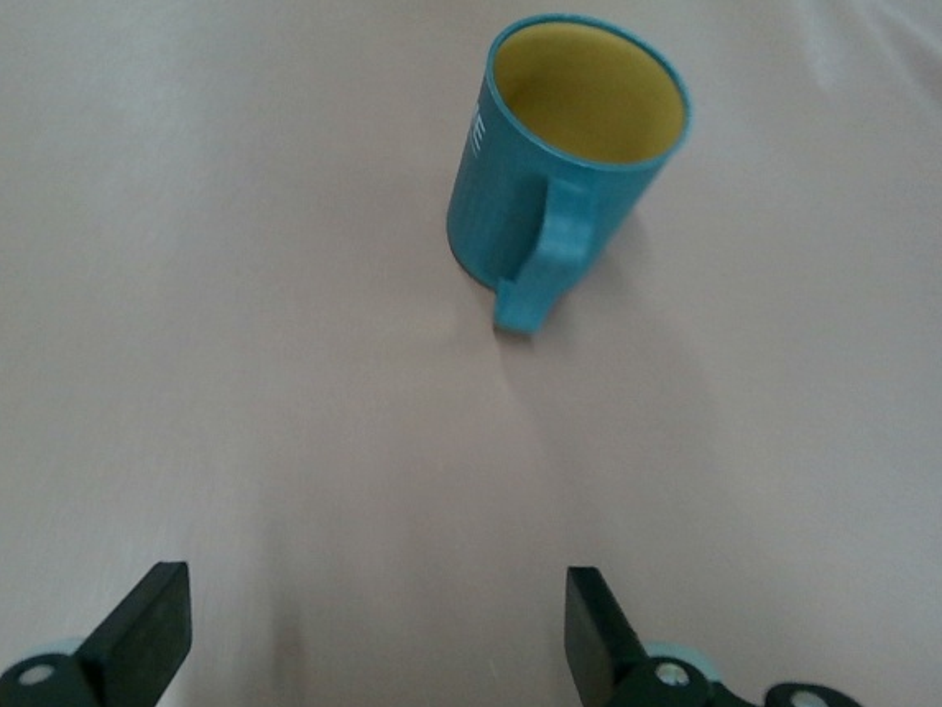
**Question:** Along the direction of approach, how far does the cup near <563, 180> lie ahead of the tips? Give it in centimetres.
**Answer:** 6.7 cm

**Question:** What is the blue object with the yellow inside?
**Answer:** It is a mug.

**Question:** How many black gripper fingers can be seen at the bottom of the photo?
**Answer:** There are two black gripper fingers.

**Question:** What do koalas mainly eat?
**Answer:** Eucalyptus leaves

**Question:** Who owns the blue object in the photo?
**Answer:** Can't tell from the photo

**Question:** Test item: indicate whether the cup near <563, 180> is located left or right of the gripper.
**Answer:** right

